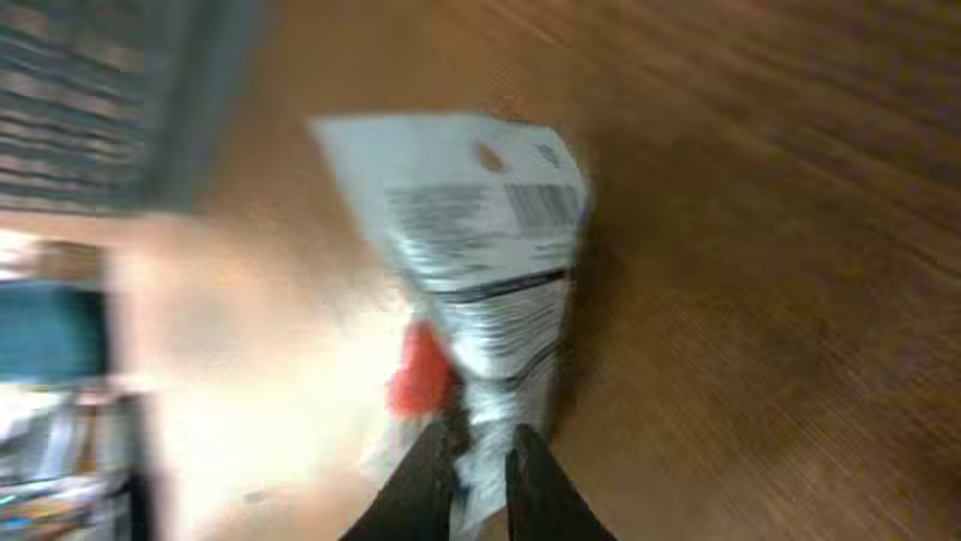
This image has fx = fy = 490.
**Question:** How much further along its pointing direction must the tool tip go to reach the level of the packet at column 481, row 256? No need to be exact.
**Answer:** 3 cm.

